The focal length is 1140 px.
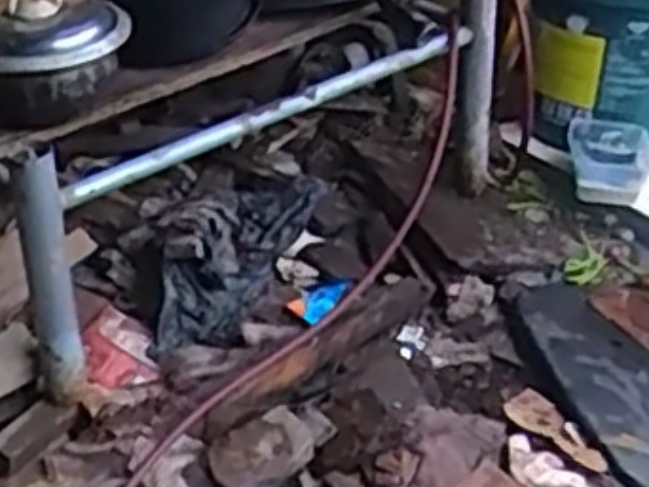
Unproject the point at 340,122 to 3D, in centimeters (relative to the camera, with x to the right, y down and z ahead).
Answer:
(2.7, -20.7, 194.0)

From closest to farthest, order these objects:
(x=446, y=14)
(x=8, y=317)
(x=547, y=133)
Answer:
(x=8, y=317)
(x=446, y=14)
(x=547, y=133)

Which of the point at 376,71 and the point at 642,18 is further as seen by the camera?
the point at 642,18

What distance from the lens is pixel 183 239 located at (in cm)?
157.7

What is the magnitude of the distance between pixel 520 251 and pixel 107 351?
636 mm

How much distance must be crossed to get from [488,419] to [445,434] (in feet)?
0.217

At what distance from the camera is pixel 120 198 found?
1699mm

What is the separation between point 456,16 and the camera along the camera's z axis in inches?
66.09

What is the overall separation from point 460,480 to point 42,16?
735 mm

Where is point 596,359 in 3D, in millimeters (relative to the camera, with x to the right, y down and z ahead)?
(360, 152, 1562)

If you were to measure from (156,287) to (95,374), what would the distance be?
175 mm

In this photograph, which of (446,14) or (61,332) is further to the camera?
(446,14)

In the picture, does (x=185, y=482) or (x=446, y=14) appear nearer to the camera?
(x=185, y=482)

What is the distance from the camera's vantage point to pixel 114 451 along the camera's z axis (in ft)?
4.527

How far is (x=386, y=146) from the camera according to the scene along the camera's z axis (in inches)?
75.63

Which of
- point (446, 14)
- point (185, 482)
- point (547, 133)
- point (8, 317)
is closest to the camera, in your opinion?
point (185, 482)

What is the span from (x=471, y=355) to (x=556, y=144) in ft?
1.698

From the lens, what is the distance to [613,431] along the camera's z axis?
4.723 feet

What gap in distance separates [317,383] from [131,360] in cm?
24.8

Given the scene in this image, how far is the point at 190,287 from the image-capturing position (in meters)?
1.584

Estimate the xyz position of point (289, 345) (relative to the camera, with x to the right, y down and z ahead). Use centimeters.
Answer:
(-4.8, 13.6, 154.8)

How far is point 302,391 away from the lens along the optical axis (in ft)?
4.909

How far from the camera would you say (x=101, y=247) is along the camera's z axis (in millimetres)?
1651
